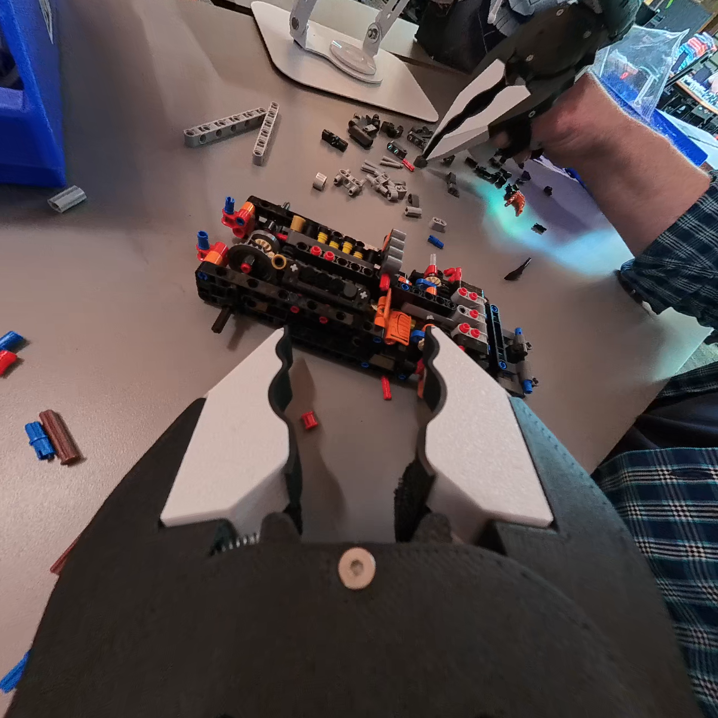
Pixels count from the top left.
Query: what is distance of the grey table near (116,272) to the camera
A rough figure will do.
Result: ~159 mm
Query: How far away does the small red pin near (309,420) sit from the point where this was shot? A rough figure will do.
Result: ~156 mm
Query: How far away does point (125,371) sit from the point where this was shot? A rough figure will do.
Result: ~140 mm
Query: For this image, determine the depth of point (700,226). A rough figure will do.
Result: ~319 mm
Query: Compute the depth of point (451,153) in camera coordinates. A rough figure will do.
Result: ~320 mm
